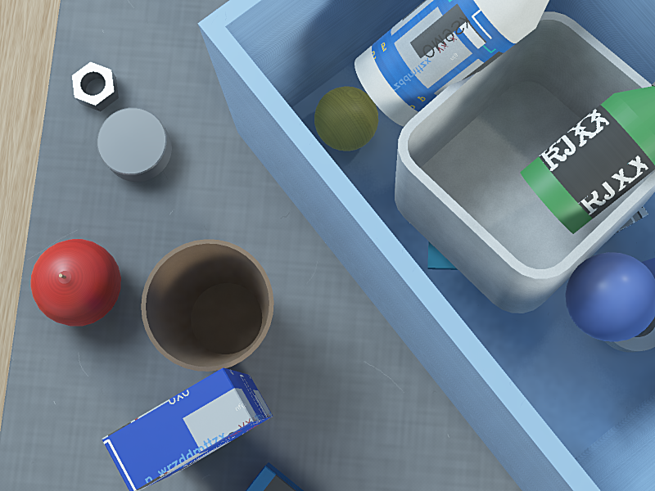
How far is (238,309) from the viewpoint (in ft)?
2.344

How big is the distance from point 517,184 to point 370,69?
0.139 metres

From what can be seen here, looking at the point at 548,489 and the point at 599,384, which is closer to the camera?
the point at 548,489

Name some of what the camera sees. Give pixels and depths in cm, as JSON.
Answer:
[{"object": "ball", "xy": [346, 119], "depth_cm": 69.0}, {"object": "cup", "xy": [207, 305], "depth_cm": 71.5}]

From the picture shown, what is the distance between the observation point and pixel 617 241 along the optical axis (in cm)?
72.2

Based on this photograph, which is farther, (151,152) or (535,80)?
(151,152)

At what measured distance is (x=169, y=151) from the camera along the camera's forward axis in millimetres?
733

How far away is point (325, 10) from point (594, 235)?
0.234 m

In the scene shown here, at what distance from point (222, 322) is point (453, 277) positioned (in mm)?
187

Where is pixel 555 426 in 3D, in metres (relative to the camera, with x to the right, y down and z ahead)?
(0.177, 0.140, 0.698)

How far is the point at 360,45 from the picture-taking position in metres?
0.725

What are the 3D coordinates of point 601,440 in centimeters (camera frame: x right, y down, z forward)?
(20.8, 14.8, 68.5)

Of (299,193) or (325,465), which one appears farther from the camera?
(325,465)

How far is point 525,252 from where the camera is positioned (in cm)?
61.6

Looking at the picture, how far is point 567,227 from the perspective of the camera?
54.7 cm

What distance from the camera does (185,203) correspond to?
73.3cm

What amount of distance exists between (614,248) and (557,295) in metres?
0.060

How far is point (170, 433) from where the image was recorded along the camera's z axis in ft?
1.750
